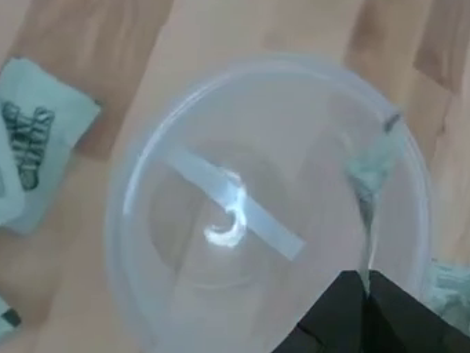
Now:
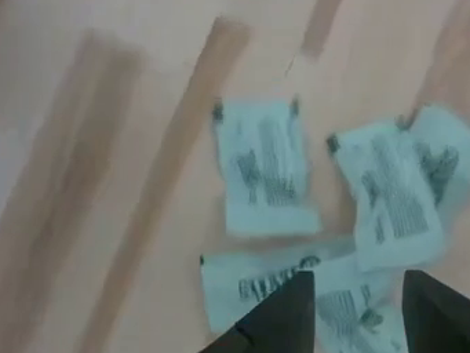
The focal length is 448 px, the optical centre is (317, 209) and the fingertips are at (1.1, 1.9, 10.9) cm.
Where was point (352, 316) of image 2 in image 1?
out of view
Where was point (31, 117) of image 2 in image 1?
out of view
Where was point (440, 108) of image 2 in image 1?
[31, 63]
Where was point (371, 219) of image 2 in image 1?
out of view
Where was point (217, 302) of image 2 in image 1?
out of view
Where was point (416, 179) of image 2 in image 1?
out of view
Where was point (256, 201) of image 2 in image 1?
out of view
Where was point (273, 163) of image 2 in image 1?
out of view
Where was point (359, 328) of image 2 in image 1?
out of view
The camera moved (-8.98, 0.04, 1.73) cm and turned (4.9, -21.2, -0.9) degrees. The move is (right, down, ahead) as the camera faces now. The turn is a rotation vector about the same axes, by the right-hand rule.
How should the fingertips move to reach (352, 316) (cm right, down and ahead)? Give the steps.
Same point in image 1: out of view, so can't triangulate
Estimated depth ≈ 17.4 cm
Right of the camera = (x − centre x) × depth / focal length = (352 − 317) × 17.4 / 448 = 1.4 cm
Down from the camera = (y − centre y) × depth / focal length = (316 − 209) × 17.4 / 448 = 4.2 cm
Offset = (right, down, depth) − fingertips = (1.4, 4.2, 17.4) − (1.1, 1.9, 10.9) = (0.3, 2.3, 6.5) cm
Between the fingers? no
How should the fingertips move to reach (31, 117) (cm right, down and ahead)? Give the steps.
Same point in image 1: out of view, so can't triangulate
Estimated depth ≈ 17.1 cm
Right of the camera ≈ -11.1 cm
Down from the camera ≈ -3.5 cm
Offset = (right, down, depth) − fingertips = (-11.1, -3.5, 17.1) − (1.1, 1.9, 10.9) = (-12.2, -5.4, 6.2) cm
Between the fingers? no
